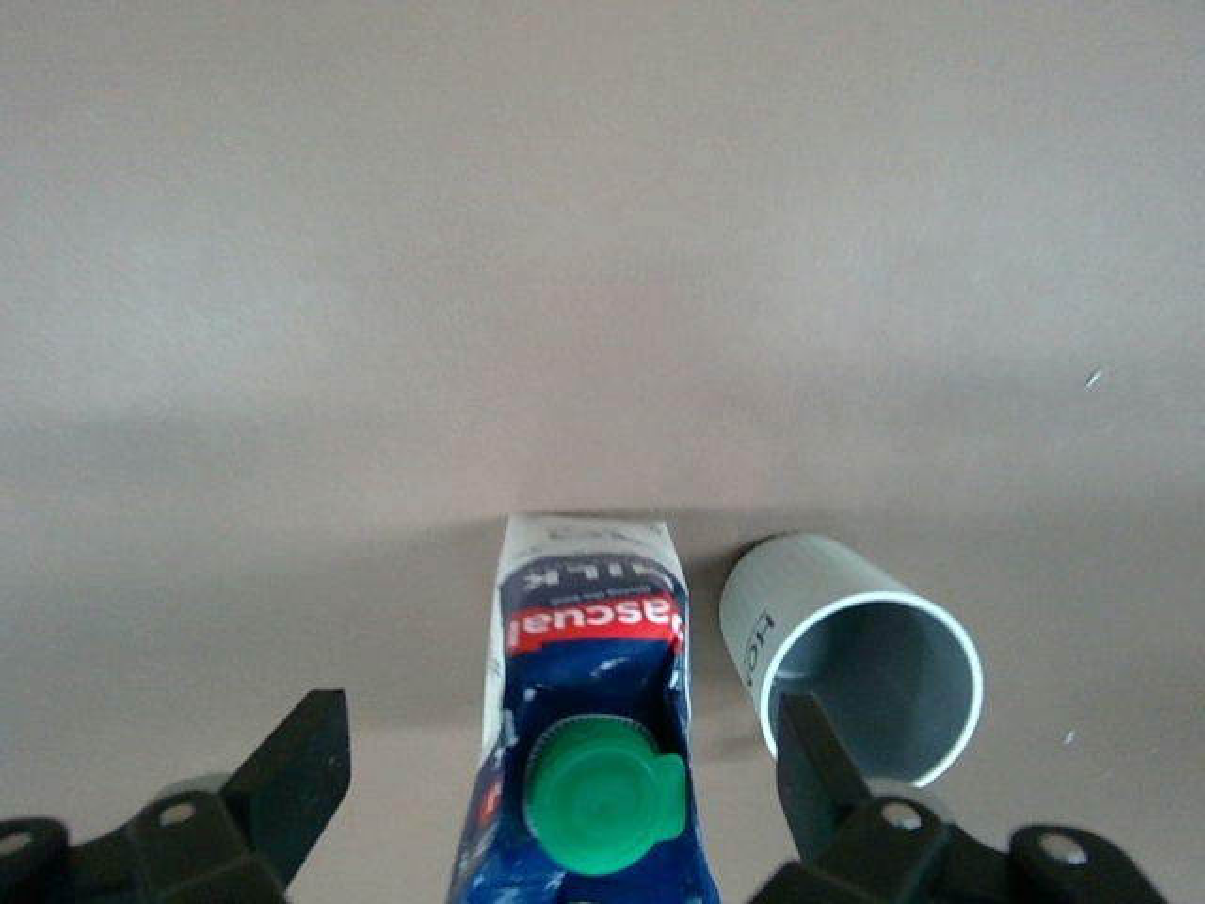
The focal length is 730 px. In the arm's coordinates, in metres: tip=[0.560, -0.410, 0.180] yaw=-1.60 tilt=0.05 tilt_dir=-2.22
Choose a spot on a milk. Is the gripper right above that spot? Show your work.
Milk: at (588, 752)
Going straight down, the gripper lands at: (565, 685)
Offset right in the image ≈ 0.006 m
Offset up in the image ≈ -0.009 m
Image right, in the arm's axes = (cos(yaw), sin(yaw)) = (cos(-1.60), sin(-1.60)) = (-0.029, -1.000)
Image up, in the arm's axes = (-sin(yaw), cos(yaw)) = (1.000, -0.029)
Move = offset right × image right + offset up × image up = 0.006 × (-0.029, -1.000) + (-0.009) × (1.000, -0.029) = (-0.009, -0.006) m
Target = tip + move = (0.560, -0.410) + (-0.009, -0.006) = (0.551, -0.416) m
Distance to move = √((-0.009)² + (-0.006)²) = 0.011 m
Lined up (within 0.02 m)? 0.011 < 0.02, so yes
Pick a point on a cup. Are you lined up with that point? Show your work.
Cup: at (859, 667)
Going straight down, the gripper lands at: (565, 685)
Offset right in the image ≈ 0.135 m
Offset up in the image ≈ -0.059 m (measured in the arm's xy plane; from this camera angle, the point appears above the landing spot)
Image right, in the arm's axes = (cos(yaw), sin(yaw)) = (cos(-1.60), sin(-1.60)) = (-0.029, -1.000)
Image up, in the arm's axes = (-sin(yaw), cos(yaw)) = (1.000, -0.029)
Move = offset right × image right + offset up × image up = 0.135 × (-0.029, -1.000) + (-0.059) × (1.000, -0.029) = (-0.063, -0.133) m
Target = tip + move = (0.560, -0.410) + (-0.063, -0.133) = (0.497, -0.543) m
Distance to move = √((-0.063)² + (-0.133)²) = 0.147 m
Lined up (within 0.02 m)? 0.147 ≥ 0.02, so no
